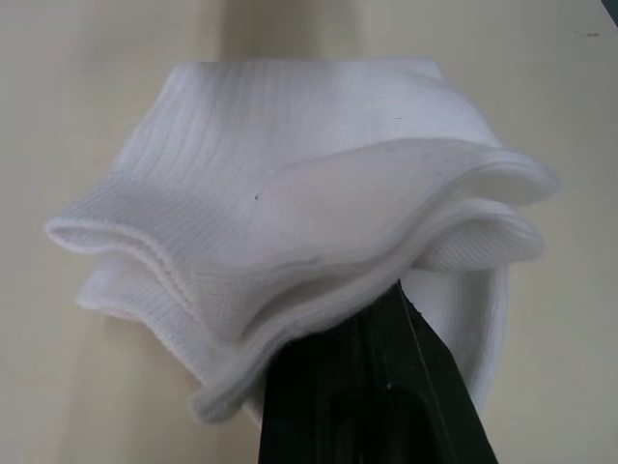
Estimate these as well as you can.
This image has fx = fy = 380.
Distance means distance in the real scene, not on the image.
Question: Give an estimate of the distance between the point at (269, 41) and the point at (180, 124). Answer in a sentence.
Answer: The distance from the point at (269, 41) to the point at (180, 124) is 2.2 inches.

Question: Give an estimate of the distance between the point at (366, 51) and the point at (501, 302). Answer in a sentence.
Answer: The distance from the point at (366, 51) to the point at (501, 302) is 4.1 inches.

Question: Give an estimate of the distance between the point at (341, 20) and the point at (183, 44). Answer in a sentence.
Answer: The distance from the point at (341, 20) to the point at (183, 44) is 2.5 inches.

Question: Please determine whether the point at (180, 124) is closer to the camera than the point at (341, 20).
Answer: yes

